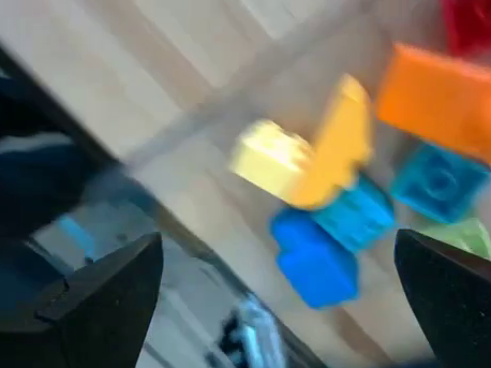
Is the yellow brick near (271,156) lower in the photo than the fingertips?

No.

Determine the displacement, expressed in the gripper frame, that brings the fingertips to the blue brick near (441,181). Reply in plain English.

The fingertips will meet the blue brick near (441,181) after a gripper-frame move of 7.3 centimetres to the right, 0.5 centimetres up and 5.4 centimetres forward.

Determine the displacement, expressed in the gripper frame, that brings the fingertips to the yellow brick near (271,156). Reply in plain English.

The fingertips will meet the yellow brick near (271,156) after a gripper-frame move of 0.3 centimetres to the left, 1.1 centimetres up and 7.4 centimetres forward.

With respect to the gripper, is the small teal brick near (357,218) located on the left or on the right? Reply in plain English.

To grasp the small teal brick near (357,218), the jaws have to slide right.

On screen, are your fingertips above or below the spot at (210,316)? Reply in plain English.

The fingertips appear above the spot at (210,316) in the photo.

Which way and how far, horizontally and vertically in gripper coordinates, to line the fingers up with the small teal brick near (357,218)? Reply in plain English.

The in-plane displacement from the gripper axis to the small teal brick near (357,218) amounts to 4.2 centimetres to the right and 2.1 centimetres down.

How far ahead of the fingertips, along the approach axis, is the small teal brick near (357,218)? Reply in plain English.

Ignoring sideways offset, the small teal brick near (357,218) is ahead of the fingertips along the gripper's axis by 7.0 centimetres.

